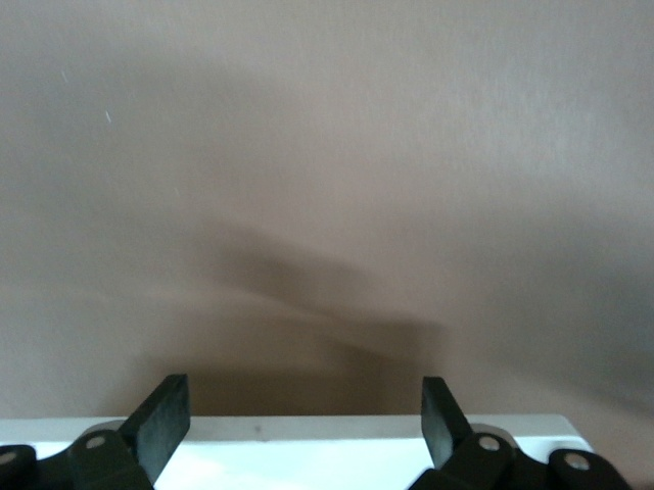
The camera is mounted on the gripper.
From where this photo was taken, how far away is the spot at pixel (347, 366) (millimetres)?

approximately 242 millimetres

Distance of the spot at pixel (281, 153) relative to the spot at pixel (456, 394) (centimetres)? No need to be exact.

approximately 18 centimetres

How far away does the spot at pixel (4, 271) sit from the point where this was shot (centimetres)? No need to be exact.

approximately 22 centimetres

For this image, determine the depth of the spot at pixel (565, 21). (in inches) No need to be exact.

approximately 7 inches

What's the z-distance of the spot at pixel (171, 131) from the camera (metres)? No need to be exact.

approximately 0.19 metres

